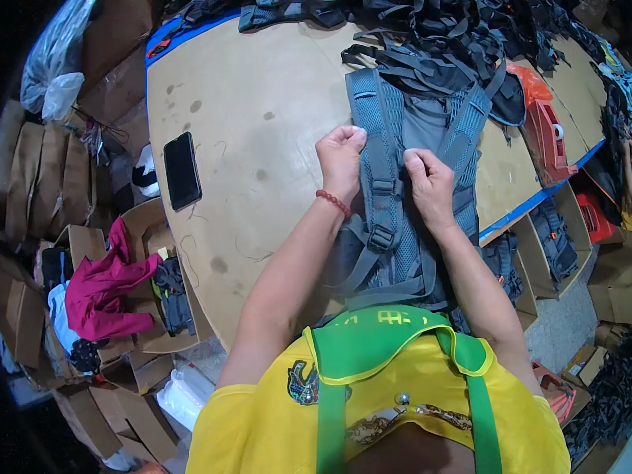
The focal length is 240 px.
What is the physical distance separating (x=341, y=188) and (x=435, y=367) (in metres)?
0.241

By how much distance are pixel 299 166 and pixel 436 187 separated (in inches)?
10.39

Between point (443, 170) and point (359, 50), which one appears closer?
point (443, 170)

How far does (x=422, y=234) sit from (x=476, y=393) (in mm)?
264

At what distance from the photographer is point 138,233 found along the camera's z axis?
121.9 cm

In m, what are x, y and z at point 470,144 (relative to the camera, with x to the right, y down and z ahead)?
(0.262, -0.165, 0.340)

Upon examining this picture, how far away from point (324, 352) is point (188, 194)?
41.0 centimetres

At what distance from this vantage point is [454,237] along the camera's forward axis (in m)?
0.286

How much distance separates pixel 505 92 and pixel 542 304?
1.569 m

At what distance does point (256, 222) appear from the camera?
44.6 centimetres

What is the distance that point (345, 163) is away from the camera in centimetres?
30.7

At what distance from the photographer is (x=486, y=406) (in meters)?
0.138

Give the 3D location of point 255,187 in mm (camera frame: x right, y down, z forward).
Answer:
(-116, -93, 448)

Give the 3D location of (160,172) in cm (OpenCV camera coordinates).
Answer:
(-36.3, -14.5, 46.3)

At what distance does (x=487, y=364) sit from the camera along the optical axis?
0.183m

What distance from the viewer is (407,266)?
14.56 inches

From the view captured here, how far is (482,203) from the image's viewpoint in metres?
0.409

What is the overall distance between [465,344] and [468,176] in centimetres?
29.0

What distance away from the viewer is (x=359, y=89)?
335 millimetres
